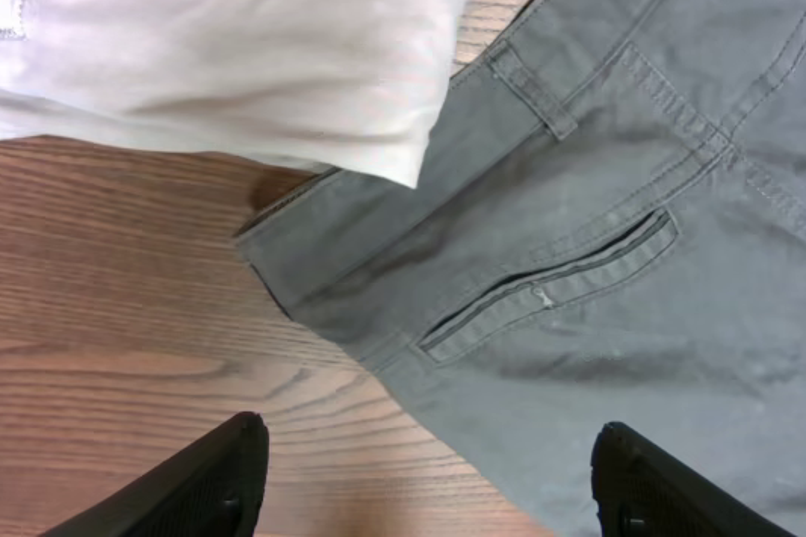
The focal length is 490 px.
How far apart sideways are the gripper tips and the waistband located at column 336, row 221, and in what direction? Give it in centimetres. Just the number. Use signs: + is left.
+4.5

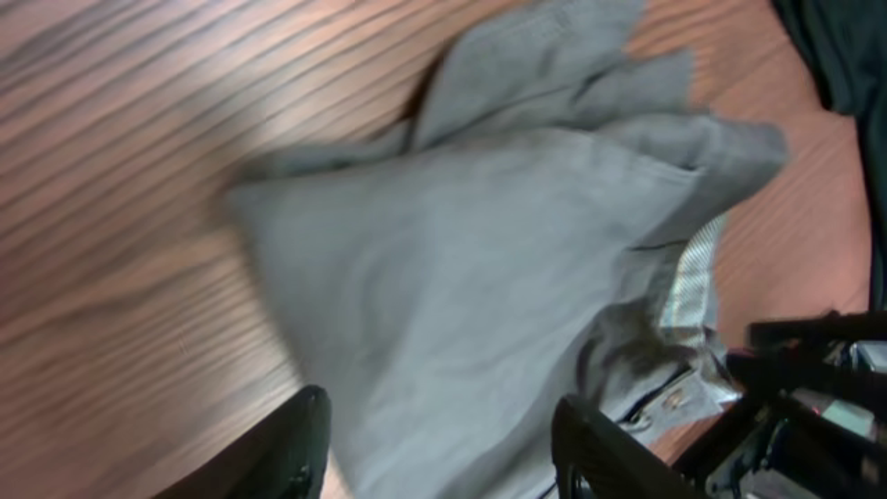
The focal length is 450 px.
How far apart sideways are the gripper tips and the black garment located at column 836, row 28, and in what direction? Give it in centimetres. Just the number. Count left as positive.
-29.5

